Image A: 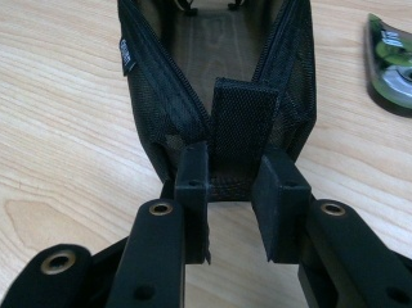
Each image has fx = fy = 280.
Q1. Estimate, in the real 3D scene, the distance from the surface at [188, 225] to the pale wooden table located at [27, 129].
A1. Straight line: 167 mm.

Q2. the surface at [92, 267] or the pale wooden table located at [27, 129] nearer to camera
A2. Going with the surface at [92, 267].

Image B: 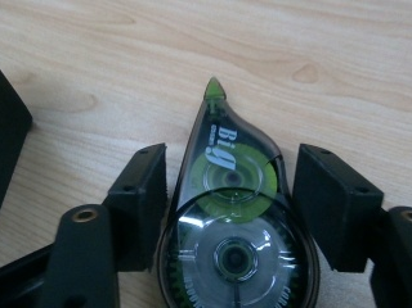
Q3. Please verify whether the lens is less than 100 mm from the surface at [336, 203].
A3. yes

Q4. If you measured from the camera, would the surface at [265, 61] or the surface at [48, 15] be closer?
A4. The surface at [265, 61], by the look of it.

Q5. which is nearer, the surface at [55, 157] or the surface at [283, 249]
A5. The surface at [283, 249], I think.

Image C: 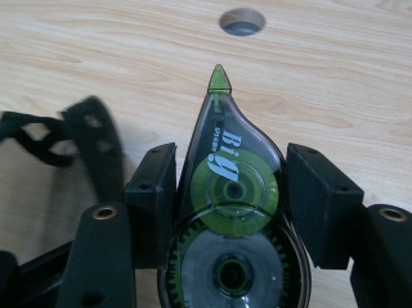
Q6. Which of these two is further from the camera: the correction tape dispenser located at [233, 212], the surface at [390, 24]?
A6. I think the surface at [390, 24].

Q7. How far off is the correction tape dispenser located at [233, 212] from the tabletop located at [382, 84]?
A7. Somewhere around 234 mm.

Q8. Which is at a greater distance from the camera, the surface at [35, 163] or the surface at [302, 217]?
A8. The surface at [35, 163] sits farther back.

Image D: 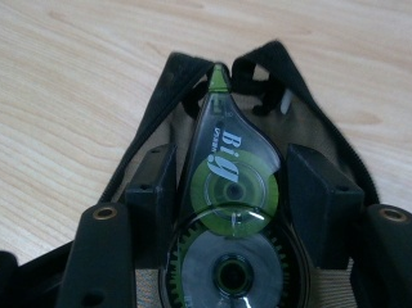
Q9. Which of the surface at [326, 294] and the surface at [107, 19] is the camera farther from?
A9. The surface at [107, 19] lies farther out.

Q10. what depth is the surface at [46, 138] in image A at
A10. Its depth is about 183 mm.

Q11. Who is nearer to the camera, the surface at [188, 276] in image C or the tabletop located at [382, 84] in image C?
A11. Closer: the surface at [188, 276] in image C

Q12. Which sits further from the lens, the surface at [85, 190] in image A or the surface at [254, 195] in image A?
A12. Probably the surface at [85, 190] in image A.

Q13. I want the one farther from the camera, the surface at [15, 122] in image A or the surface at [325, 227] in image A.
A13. The surface at [15, 122] in image A is deeper.

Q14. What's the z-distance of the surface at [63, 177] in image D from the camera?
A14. I'd say 196 mm.

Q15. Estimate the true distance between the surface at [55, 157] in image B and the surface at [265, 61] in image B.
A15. About 113 mm.

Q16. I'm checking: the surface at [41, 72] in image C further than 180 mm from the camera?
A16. yes

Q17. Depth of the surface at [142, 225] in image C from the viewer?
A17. That's 71 mm.

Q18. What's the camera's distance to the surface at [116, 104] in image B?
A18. The surface at [116, 104] in image B sits about 135 mm away.

